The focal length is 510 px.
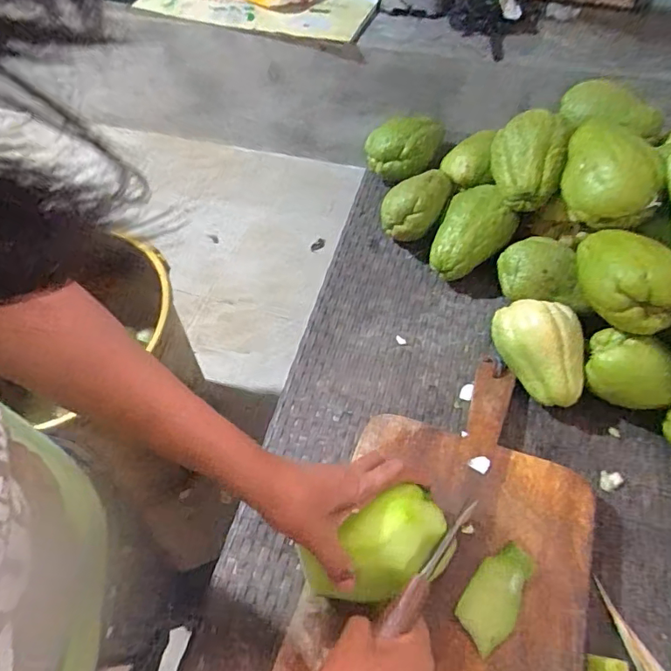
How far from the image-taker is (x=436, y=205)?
0.665 m

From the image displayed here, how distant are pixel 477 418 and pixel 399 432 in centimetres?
8.5

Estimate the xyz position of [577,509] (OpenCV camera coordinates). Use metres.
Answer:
(0.230, 0.165, 0.485)

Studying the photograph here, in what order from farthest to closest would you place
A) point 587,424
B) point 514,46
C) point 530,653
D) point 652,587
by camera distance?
point 514,46 → point 587,424 → point 652,587 → point 530,653

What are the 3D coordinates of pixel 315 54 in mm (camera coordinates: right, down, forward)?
(-61, -865, 1577)

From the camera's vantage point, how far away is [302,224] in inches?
67.53

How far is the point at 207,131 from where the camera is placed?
194.0 centimetres

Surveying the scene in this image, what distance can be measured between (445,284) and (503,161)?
164 mm

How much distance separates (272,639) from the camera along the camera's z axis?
46.0 cm

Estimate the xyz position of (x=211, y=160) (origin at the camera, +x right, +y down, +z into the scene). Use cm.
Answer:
(-46.3, -65.6, 191.6)

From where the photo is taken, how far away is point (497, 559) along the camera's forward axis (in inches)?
17.74

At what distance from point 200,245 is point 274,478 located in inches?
55.78

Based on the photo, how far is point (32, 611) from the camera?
21.8cm

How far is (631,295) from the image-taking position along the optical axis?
19.22 inches

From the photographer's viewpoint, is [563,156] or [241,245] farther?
[241,245]

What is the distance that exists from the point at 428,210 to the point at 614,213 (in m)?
0.215

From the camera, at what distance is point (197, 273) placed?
1630 mm

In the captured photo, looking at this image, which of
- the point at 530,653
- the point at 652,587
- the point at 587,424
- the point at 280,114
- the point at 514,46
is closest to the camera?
the point at 530,653

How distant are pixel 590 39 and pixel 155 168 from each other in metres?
1.479

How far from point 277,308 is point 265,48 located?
0.839m

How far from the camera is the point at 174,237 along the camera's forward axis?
166.4cm

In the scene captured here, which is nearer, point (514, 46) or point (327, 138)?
point (514, 46)
